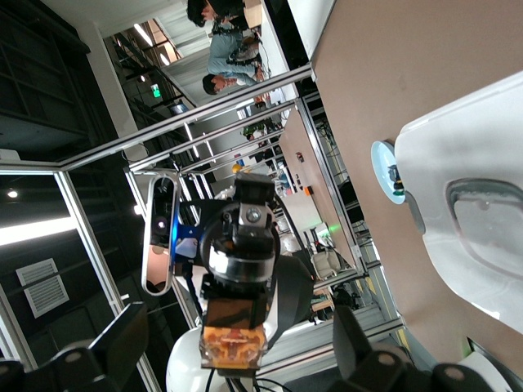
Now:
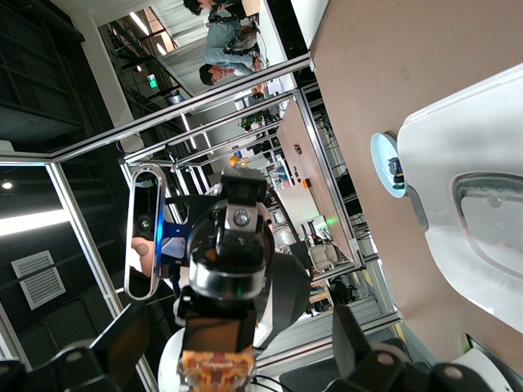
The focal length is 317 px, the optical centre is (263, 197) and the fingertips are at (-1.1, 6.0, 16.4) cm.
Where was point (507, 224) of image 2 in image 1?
[495, 226]
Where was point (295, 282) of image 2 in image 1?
[299, 283]
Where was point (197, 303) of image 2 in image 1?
[216, 287]
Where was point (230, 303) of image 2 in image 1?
[245, 285]
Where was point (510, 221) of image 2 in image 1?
[497, 222]
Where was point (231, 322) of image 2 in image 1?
[246, 302]
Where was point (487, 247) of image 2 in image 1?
[479, 248]
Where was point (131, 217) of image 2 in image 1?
[150, 218]
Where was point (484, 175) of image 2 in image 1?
[473, 180]
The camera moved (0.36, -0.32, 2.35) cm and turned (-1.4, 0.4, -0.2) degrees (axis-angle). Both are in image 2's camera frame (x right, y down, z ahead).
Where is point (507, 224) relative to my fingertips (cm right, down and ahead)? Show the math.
In image 1: (495, 226)
Lens distortion: small
Without the rotation = (495, 226) rotated by (1.4, -0.4, 0.2) degrees = (491, 219)
Parallax in x = 491 - 507 = -16 px
Pixels from centre = 491 - 263 = 228 px
Depth = (focal length * move right - pixels from centre * move ahead) / parallax = (317 * 0.36 - 228 * 2.35) / (-16) = (114.12 - 535.8) / (-16) = -421.68 / (-16) = 26.4 cm
Right of the camera ~ 20.6 cm
Down from the camera ~ 2.3 cm
Offset = (right, down, depth) - fingertips = (20.6, 2.3, 26.4) - (-1.1, 6.0, 16.4) = (21.7, -3.7, 10.0) cm
Between the fingers? no
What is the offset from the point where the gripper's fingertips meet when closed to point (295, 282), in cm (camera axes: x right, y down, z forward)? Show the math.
In image 1: (299, 283)
Lens distortion: small
Without the rotation = (299, 283) rotated by (1.4, -0.4, 0.2) degrees = (296, 275)
Parallax in y = 275 - 282 = -7 px, too small to triangulate
Estimated depth ~ 42.0 cm
Right of the camera = (x - centre x) * depth / focal length = (295 - 263) * 42.0 / 317 = 4.2 cm
Down from the camera = (y - centre y) * depth / focal length = (282 - 197) * 42.0 / 317 = 11.3 cm
Offset = (right, down, depth) - fingertips = (4.2, 11.3, 42.0) - (-1.1, 6.0, 16.4) = (5.3, 5.3, 25.6) cm
Between the fingers? no
